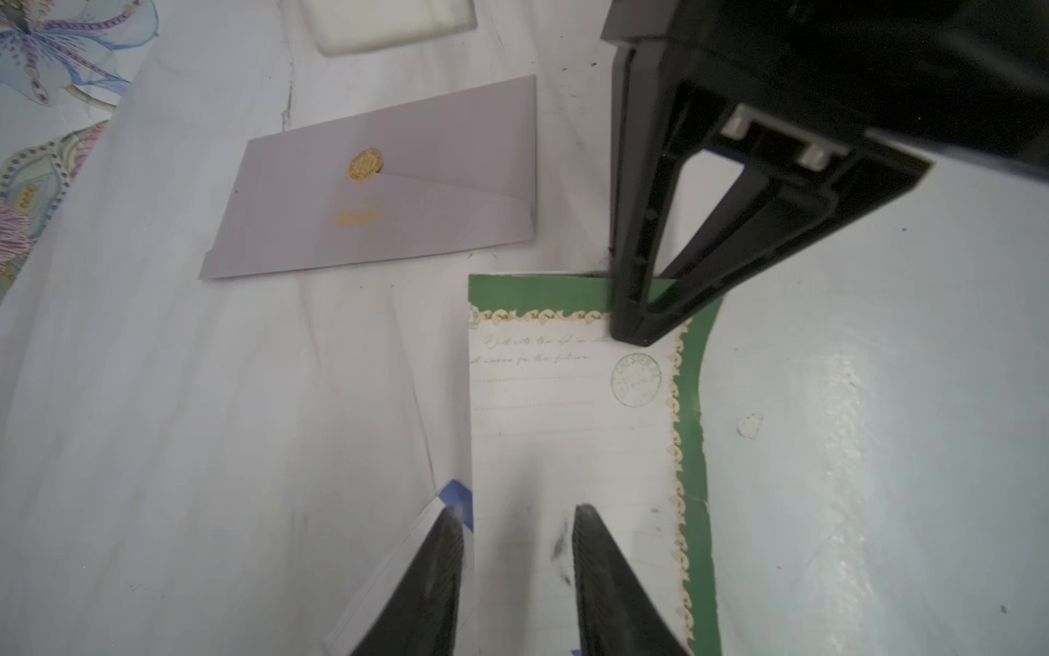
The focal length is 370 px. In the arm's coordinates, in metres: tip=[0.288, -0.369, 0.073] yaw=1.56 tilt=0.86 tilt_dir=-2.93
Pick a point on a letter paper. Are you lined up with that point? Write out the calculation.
Letter paper: at (567, 425)
Where the gripper would land if lowered straight down: (545, 512)
Offset right in the image ≈ 0.010 m
Offset up in the image ≈ 0.027 m
Image right, in the arm's axes = (cos(yaw), sin(yaw)) = (cos(1.56), sin(1.56)) = (0.011, 1.000)
Image up, in the arm's axes = (-sin(yaw), cos(yaw)) = (-1.000, 0.011)
Move = offset right × image right + offset up × image up = 0.010 × (0.011, 1.000) + 0.027 × (-1.000, 0.011) = (-0.027, 0.010) m
New position = tip + move = (0.288, -0.369) + (-0.027, 0.010) = (0.261, -0.359) m
Distance to move = √((-0.027)² + 0.010²) = 0.029 m
Lined up (within 0.02 m)? 0.029 ≥ 0.02, so no
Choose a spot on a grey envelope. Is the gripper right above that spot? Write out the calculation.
Grey envelope: at (375, 182)
Where the gripper would land if lowered straight down: (545, 512)
Offset right in the image ≈ -0.107 m
Offset up in the image ≈ 0.171 m
Image right, in the arm's axes = (cos(yaw), sin(yaw)) = (cos(1.56), sin(1.56)) = (0.011, 1.000)
Image up, in the arm's axes = (-sin(yaw), cos(yaw)) = (-1.000, 0.011)
Move = offset right × image right + offset up × image up = -0.107 × (0.011, 1.000) + 0.171 × (-1.000, 0.011) = (-0.172, -0.105) m
New position = tip + move = (0.288, -0.369) + (-0.172, -0.105) = (0.116, -0.474) m
Distance to move = √((-0.172)² + (-0.105)²) = 0.202 m
Lined up (within 0.02 m)? 0.202 ≥ 0.02, so no
